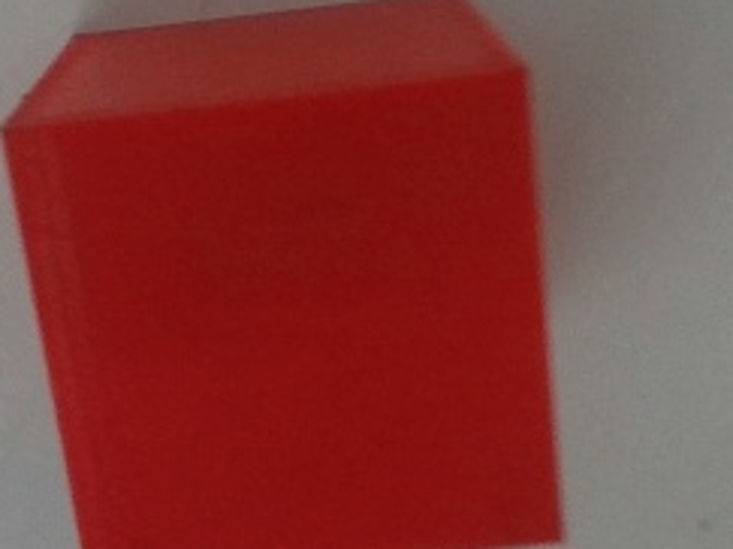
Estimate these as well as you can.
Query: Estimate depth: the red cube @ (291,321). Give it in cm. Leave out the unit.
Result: 13.8
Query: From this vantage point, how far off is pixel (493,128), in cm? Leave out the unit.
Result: 13.4
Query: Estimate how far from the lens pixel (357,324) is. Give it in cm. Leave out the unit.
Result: 13.8
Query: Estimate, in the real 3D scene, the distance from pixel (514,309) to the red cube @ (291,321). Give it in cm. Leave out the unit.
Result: 2.2
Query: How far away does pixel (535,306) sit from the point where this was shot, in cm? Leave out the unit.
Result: 13.9
